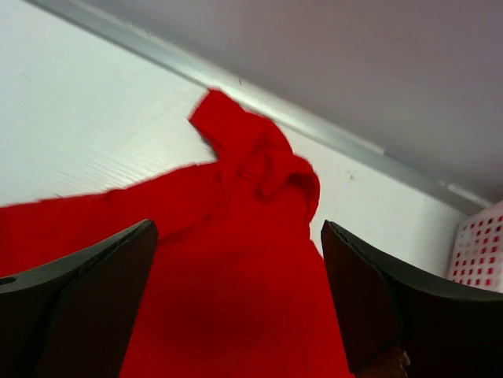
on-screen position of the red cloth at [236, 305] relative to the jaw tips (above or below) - Below.
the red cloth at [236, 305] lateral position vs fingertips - Left: 0.8 centimeters.
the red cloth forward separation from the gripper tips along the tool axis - 2.0 centimeters.
